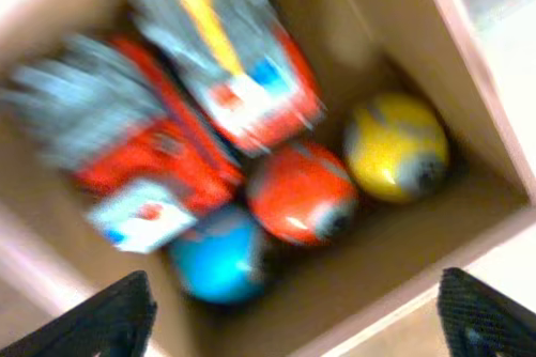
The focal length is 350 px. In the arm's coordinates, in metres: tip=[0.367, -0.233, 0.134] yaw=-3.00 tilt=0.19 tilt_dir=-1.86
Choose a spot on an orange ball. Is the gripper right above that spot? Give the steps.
Orange ball: pixel (302, 192)
Spot straight below the gripper: (283, 179)
Offset right in the picture: about 0.009 m
Offset up in the picture: about -0.006 m
Picture right, in the arm's axes = (cos(yaw), sin(yaw)) = (cos(-3.00), sin(-3.00)) = (-0.990, -0.141)
Picture up, in the arm's axes = (-sin(yaw), cos(yaw)) = (0.141, -0.990)
Move = offset right * picture right + offset up * picture up = 0.009 * (-0.990, -0.141) + (-0.006) * (0.141, -0.990) = (-0.010, 0.005) m
Target = tip + move = (0.367, -0.233) + (-0.010, 0.005) = (0.357, -0.228) m
Distance to move = sqrt((-0.010)^2 + 0.005^2) = 0.011 m
Lined up (within 0.02 m)? 0.011 < 0.02, so yes
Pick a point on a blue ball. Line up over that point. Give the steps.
Blue ball: pixel (216, 251)
Spot straight below the gripper: (283, 179)
Offset right in the picture: about -0.037 m
Offset up in the picture: about -0.037 m
Picture right, in the arm's axes = (cos(yaw), sin(yaw)) = (cos(-3.00), sin(-3.00)) = (-0.990, -0.141)
Picture up, in the arm's axes = (-sin(yaw), cos(yaw)) = (0.141, -0.990)
Move = offset right * picture right + offset up * picture up = -0.037 * (-0.990, -0.141) + (-0.037) * (0.141, -0.990) = (0.031, 0.042) m
Target = tip + move = (0.367, -0.233) + (0.031, 0.042) = (0.398, -0.191) m
Distance to move = sqrt(0.031^2 + 0.042^2) = 0.052 m
Lined up before moving (within 0.02 m)? 0.052 >= 0.02, so no
